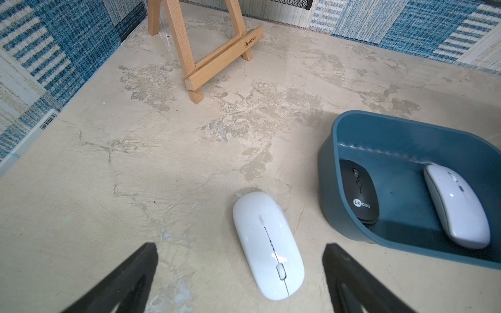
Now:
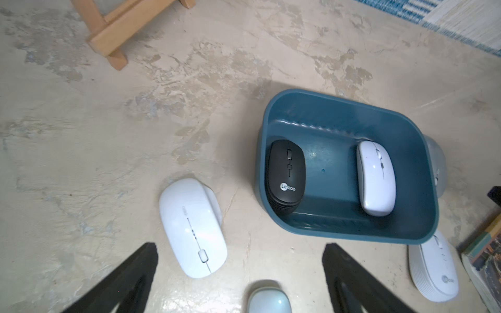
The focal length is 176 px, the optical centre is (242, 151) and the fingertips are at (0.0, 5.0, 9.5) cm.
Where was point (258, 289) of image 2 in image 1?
out of view
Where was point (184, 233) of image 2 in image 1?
[261, 243]
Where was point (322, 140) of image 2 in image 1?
[384, 163]
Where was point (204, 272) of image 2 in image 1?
[282, 293]
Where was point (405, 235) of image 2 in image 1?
out of view
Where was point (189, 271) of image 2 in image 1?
[266, 290]
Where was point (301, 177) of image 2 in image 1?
[372, 195]
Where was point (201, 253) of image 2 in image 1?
[280, 268]
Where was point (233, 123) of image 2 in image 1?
[293, 146]
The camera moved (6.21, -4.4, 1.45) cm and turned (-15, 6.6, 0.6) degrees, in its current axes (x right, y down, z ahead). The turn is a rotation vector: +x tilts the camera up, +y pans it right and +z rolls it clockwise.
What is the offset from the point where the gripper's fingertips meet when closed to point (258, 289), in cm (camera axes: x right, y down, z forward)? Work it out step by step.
Match in image 1: out of view, so can't triangulate
Depth by eye ≈ 21.8 cm
Right of the camera ≈ 2.1 cm
Down from the camera ≈ 16.0 cm
Offset = (right, down, depth) - fingertips = (2.1, 16.0, 21.8) - (0.0, 5.0, 9.5) = (2.1, 11.0, 12.3) cm
If I closed now, would that point be between the fingertips? no
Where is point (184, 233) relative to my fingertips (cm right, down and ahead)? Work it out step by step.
Match in image 1: (261, 243)
Lens distortion: small
Without the rotation = (261, 243) rotated by (15, -6.6, -0.6) degrees = (240, 190)
Parallax in x = 240 - 184 = 56 px
Pixels from centre = 240 - 242 = -2 px
Depth = (focal length · move right - pixels from centre · move ahead) / parallax = (176 · 6.21 - (-2) · 1.45) / 56 = (1092.96 - (-2.9)) / 56 = 1095.86 / 56 = 19.6 cm
Right of the camera ≈ -6.4 cm
Down from the camera ≈ 8.5 cm
Offset = (right, down, depth) - fingertips = (-6.4, 8.5, 19.6) - (0.0, 5.0, 9.5) = (-6.4, 3.5, 10.1) cm
If I closed now, would that point be between the fingertips? no
